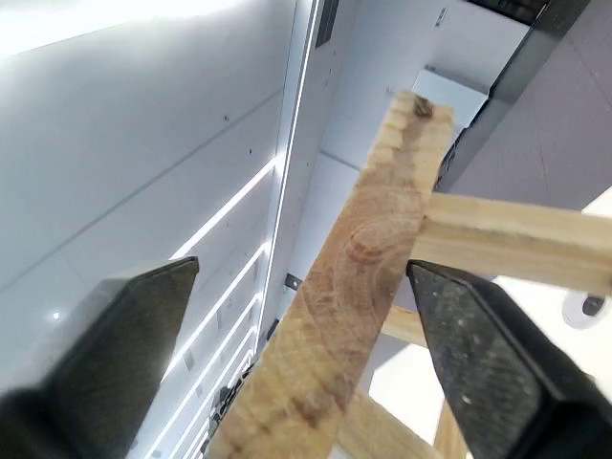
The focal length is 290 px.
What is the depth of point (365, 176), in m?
0.123
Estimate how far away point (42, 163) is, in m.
1.594
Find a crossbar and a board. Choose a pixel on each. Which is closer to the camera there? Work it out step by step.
Crossbar: at (517, 239), depth ≈ 12.0 cm
Board: at (354, 287), depth ≈ 9.5 cm
Compare the depths: 9.5 < 12.0
Answer: board
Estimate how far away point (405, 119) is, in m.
0.143
